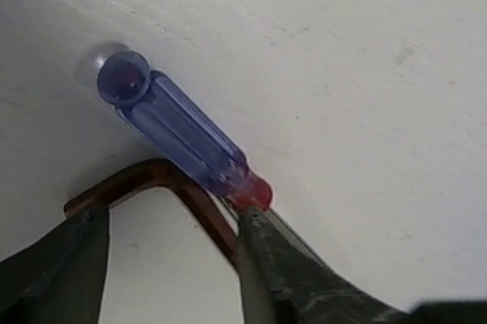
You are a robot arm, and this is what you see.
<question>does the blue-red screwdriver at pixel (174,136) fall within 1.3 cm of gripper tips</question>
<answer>no</answer>
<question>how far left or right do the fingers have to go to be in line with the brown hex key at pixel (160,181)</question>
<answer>left 0.5 cm</answer>
